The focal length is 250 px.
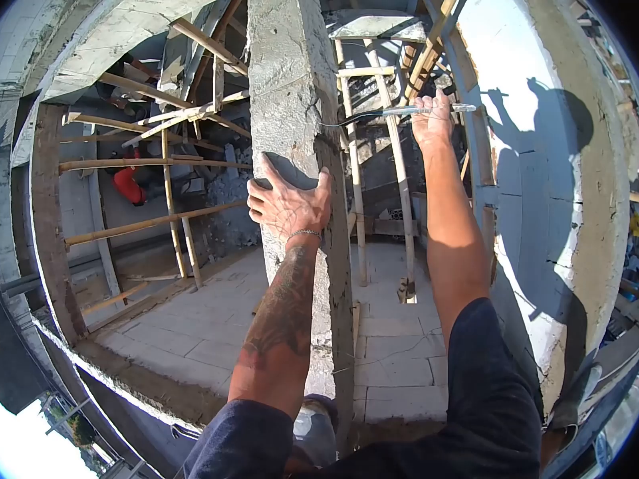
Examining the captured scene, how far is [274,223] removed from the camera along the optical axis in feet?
1.207

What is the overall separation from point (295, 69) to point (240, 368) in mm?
433

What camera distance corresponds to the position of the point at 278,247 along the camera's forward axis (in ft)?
1.324

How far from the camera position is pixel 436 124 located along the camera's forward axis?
1.098 ft

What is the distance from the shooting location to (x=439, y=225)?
0.308 metres

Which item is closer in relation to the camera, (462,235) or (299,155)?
(462,235)

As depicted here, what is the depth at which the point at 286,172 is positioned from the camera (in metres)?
0.375

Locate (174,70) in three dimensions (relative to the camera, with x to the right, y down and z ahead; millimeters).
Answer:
(-987, -1214, 1190)

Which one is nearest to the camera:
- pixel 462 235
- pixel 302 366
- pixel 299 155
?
pixel 302 366

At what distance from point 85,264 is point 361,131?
3431 millimetres

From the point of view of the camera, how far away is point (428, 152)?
1.162 feet

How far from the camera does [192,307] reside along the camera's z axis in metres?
1.477

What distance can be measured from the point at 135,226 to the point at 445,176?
206.8cm

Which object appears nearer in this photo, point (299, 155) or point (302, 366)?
point (302, 366)

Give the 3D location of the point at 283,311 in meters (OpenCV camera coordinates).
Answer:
(-0.039, 0.080, 0.262)

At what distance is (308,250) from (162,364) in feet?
3.572

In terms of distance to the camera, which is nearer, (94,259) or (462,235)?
(462,235)

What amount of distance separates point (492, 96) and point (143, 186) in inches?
127.09

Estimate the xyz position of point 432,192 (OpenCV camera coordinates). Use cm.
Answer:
(16.8, -7.0, 33.1)

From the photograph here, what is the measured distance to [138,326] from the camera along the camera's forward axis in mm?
1156

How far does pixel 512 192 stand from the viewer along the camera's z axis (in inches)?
31.14

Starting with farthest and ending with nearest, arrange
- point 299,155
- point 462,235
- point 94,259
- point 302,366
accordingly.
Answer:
1. point 94,259
2. point 299,155
3. point 462,235
4. point 302,366

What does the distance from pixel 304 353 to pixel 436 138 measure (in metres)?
0.366
